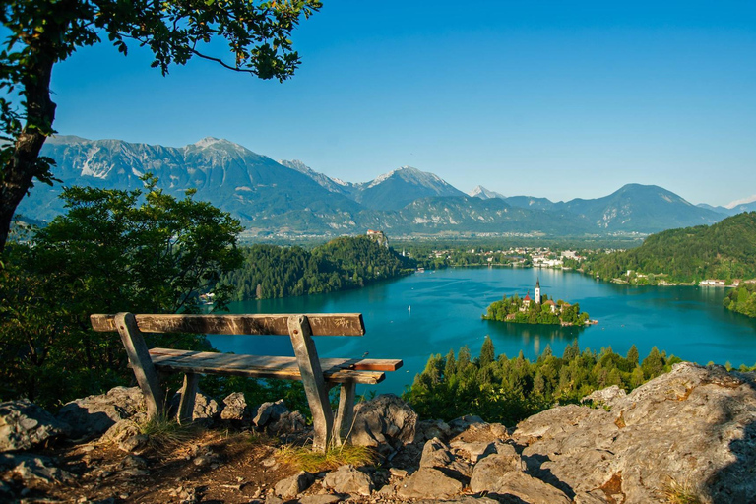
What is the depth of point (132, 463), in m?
3.146
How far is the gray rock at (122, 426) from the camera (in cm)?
358.5
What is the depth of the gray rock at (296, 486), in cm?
291.8
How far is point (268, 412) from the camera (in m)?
4.578
